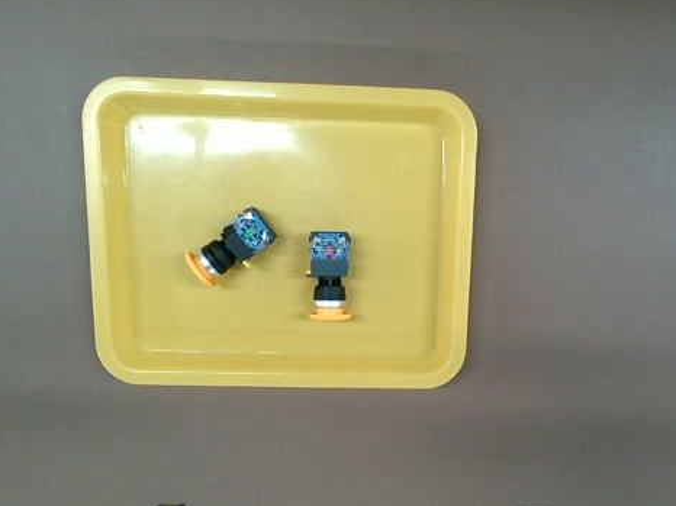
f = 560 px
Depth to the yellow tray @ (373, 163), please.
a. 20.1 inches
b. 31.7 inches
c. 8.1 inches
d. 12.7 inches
a
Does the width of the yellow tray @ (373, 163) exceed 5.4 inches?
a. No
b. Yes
b
